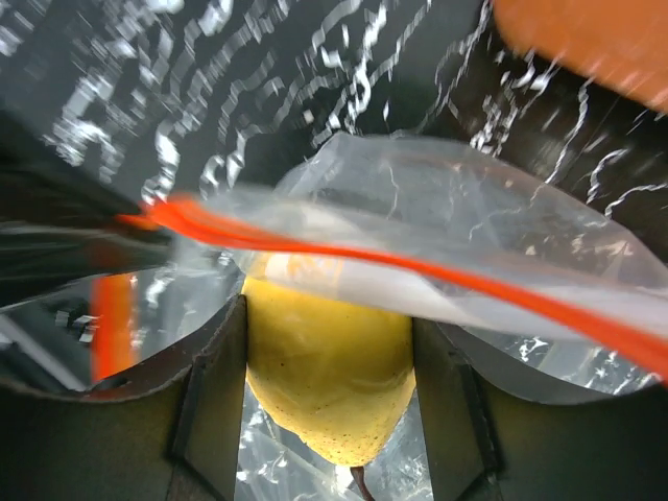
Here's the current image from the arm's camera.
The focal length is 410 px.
pixel x=288, y=89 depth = 32.1 centimetres.
pixel x=605, y=166 distance to camera = 27.2 centimetres.
range pixel x=6, y=277 to pixel x=605, y=166 = 32.8 centimetres.
depth excess of pixel x=606, y=219 over pixel x=6, y=277 = 13.4 centimetres.
pixel x=572, y=134 depth value = 27.7 centimetres.
